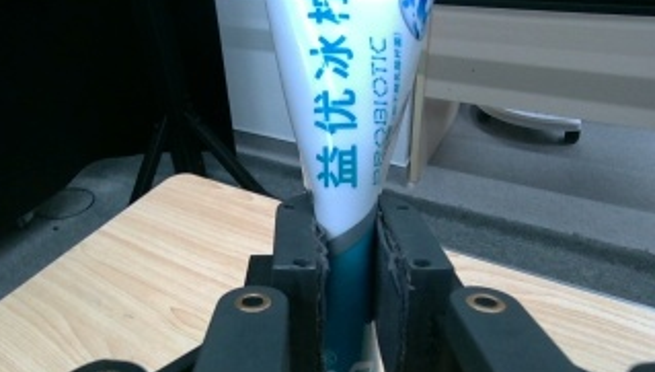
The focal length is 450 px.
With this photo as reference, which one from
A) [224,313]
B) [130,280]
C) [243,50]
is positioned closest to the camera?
[224,313]

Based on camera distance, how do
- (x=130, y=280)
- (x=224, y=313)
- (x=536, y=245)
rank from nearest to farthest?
(x=224, y=313) < (x=130, y=280) < (x=536, y=245)

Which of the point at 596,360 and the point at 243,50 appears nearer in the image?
the point at 596,360

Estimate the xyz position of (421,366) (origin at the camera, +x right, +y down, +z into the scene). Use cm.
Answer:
(1.7, 3.2, 7.8)

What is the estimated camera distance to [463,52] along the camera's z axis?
1.30m

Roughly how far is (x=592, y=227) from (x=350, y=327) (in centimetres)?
150.7

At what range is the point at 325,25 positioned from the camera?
80mm

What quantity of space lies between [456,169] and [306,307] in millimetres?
1649

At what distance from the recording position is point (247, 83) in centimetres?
166.1

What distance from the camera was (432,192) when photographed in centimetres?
154.5

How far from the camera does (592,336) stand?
1.182 feet

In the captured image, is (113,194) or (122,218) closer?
(122,218)

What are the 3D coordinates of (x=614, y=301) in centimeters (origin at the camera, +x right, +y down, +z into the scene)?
(24.4, 9.8, 38.8)

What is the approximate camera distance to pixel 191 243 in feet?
1.54

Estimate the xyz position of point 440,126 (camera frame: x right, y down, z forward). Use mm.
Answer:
(427, -225, 1732)

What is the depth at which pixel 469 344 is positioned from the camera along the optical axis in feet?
0.21

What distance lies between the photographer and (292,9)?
8.0 centimetres

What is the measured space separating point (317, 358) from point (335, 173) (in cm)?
3.4

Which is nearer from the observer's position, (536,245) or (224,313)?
(224,313)

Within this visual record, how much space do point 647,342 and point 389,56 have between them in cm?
38.9

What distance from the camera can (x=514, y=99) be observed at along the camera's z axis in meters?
1.30

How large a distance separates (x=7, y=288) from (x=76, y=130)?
518 mm

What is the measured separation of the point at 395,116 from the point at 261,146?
174.3 cm
